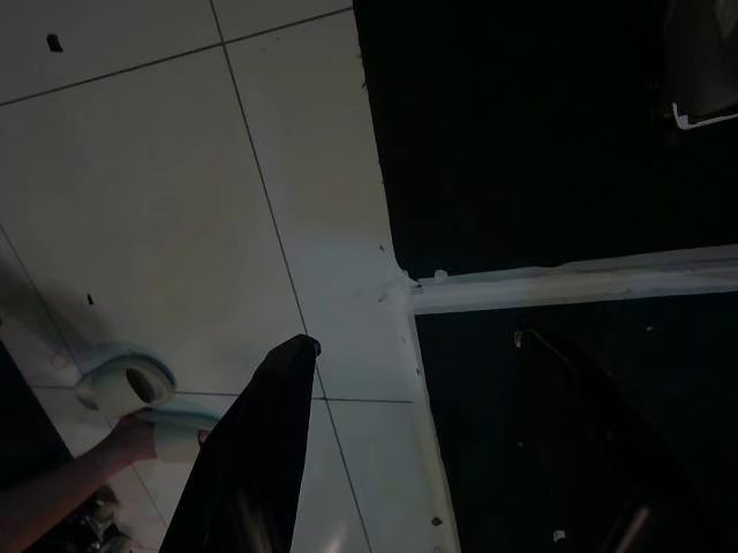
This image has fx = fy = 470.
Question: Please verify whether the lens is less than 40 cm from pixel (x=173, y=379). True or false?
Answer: false

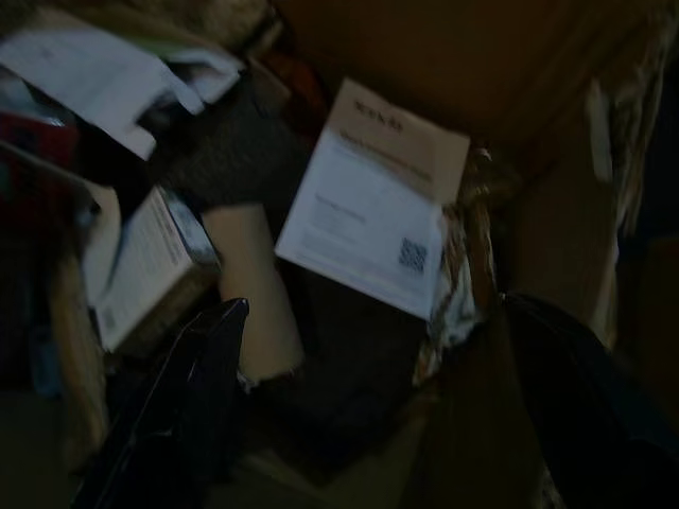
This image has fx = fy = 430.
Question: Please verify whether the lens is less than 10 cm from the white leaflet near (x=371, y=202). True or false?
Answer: false

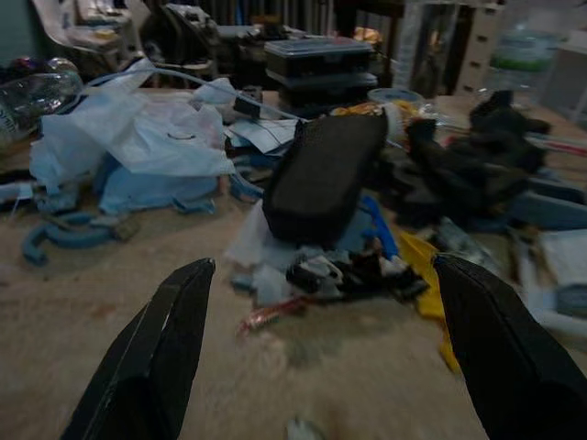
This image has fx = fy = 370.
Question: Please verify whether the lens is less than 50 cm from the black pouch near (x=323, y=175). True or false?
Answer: true

